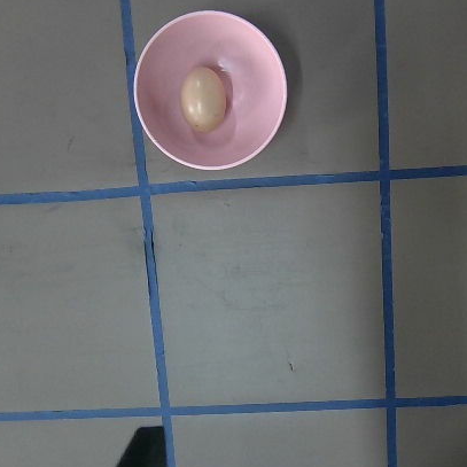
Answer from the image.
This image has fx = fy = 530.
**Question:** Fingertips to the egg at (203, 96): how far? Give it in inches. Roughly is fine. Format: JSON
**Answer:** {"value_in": 16}

